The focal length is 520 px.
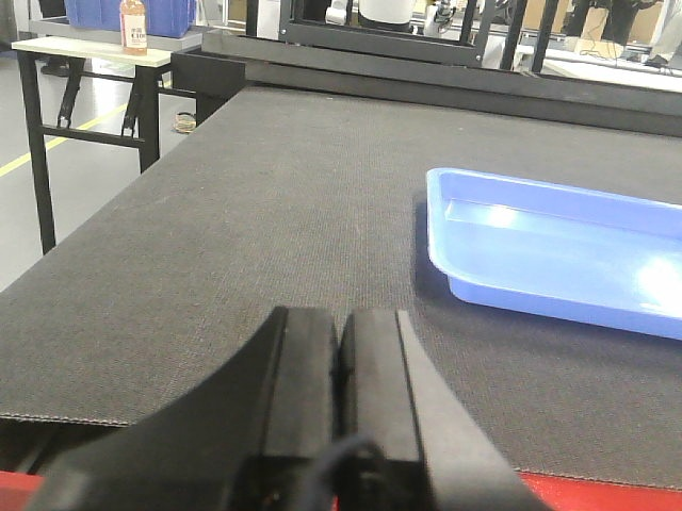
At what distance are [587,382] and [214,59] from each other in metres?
1.156

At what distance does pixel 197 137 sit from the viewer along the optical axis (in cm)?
70.6

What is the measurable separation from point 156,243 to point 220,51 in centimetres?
66.3

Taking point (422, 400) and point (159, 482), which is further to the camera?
point (422, 400)

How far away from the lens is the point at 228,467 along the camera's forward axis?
0.202ft

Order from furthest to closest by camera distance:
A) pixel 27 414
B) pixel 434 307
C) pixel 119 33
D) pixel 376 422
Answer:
pixel 119 33
pixel 434 307
pixel 27 414
pixel 376 422

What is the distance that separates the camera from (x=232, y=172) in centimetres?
59.0

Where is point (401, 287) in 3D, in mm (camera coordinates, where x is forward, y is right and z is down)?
(394, 54, 42)

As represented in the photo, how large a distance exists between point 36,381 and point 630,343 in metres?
0.363

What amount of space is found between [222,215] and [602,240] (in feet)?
1.188

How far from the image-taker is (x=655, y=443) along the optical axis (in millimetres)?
279

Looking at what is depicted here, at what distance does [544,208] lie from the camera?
55.2 cm

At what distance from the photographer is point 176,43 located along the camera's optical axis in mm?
1299

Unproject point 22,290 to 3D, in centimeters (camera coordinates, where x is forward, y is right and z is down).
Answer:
(35.0, -20.1, 3.8)

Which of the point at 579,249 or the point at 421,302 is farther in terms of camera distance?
the point at 579,249

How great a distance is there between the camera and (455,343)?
0.338 meters

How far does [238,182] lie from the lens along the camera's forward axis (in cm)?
56.4

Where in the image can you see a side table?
(96, 49)
